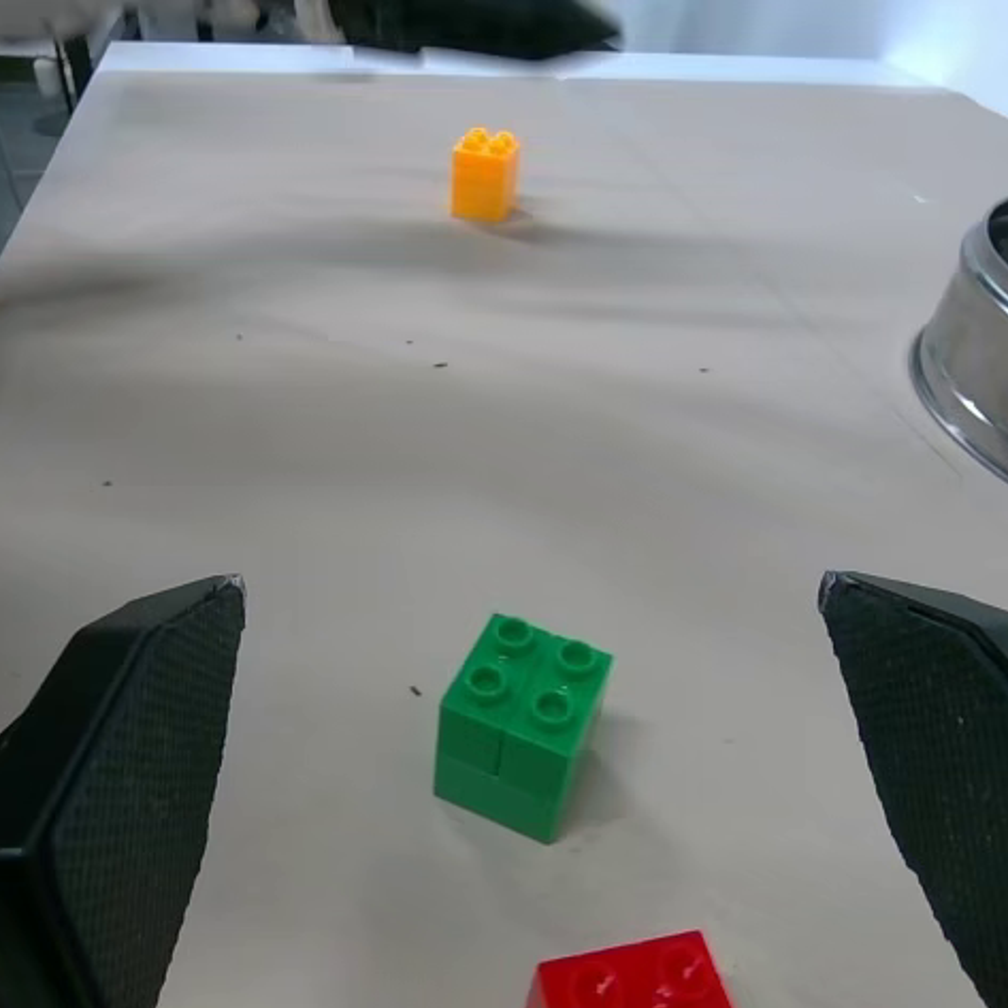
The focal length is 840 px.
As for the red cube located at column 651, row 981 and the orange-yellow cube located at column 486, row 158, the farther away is the orange-yellow cube.
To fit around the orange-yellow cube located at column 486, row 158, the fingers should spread 3.5 centimeters.
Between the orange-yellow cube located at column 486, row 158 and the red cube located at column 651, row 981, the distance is 40.2 centimeters.
